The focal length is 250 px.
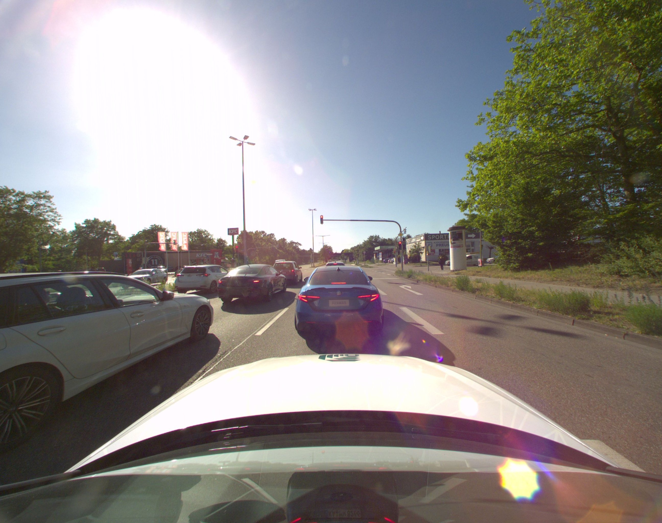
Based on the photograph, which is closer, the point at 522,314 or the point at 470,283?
the point at 522,314

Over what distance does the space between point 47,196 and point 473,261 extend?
5022 centimetres

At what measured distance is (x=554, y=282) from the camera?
11.2 metres

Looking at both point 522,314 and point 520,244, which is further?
point 520,244

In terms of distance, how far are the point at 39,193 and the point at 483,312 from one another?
1345 inches

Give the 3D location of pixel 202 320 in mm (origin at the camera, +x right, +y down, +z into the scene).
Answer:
(-2653, 1180, 4938)

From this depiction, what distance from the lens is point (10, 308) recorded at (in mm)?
2164

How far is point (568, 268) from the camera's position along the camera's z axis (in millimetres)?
12135

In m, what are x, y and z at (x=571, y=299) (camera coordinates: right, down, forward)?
(5.95, 0.98, 6.25)

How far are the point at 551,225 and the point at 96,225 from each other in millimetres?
104997

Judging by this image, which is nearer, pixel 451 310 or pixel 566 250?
pixel 451 310

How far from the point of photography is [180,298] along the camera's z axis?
173 inches

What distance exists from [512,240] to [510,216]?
59.6 inches

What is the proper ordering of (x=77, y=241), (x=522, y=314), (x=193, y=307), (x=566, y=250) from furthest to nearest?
(x=77, y=241)
(x=566, y=250)
(x=522, y=314)
(x=193, y=307)

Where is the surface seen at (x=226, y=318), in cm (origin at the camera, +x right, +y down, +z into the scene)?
(-298, 158, 676)

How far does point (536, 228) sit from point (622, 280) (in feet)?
14.7

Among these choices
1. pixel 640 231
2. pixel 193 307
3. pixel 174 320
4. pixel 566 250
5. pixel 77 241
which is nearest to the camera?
pixel 174 320

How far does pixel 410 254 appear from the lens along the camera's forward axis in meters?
59.4

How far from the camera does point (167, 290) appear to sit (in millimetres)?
3887

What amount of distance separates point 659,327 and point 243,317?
28.4 feet

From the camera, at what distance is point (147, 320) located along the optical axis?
354 cm

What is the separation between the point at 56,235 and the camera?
22191 millimetres

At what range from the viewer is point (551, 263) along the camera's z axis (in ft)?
40.6
